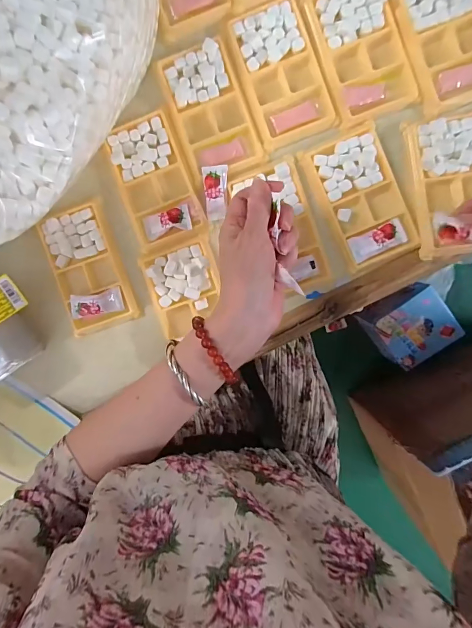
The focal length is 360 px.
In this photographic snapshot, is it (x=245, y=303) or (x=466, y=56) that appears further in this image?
(x=466, y=56)

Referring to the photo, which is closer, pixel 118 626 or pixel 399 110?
pixel 118 626

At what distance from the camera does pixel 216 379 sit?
296 millimetres

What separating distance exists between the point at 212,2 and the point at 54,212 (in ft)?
0.873

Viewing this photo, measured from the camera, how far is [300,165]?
0.356 m

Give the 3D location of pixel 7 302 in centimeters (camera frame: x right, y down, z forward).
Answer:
(-22.7, -1.3, 33.5)

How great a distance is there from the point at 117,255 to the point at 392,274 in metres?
0.287

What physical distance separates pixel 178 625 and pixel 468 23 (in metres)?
0.516

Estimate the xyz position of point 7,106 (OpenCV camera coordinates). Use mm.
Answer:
(-165, -150, 225)

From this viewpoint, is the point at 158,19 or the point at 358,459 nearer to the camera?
the point at 158,19

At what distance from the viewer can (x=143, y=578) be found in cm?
22.1

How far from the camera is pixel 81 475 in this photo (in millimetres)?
286

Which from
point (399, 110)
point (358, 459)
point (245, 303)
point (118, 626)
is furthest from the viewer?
point (358, 459)

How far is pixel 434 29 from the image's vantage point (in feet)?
1.087

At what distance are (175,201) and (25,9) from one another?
0.628 feet

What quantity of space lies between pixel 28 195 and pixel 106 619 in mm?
281

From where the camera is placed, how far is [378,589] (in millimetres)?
230

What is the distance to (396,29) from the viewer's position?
1.071 ft

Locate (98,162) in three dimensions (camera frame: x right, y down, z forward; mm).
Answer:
(-147, -164, 352)

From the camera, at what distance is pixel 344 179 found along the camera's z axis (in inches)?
13.92

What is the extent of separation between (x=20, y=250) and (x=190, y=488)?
343mm

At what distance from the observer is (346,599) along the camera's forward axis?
22.5 cm

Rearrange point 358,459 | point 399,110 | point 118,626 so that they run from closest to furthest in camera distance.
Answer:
point 118,626 → point 399,110 → point 358,459
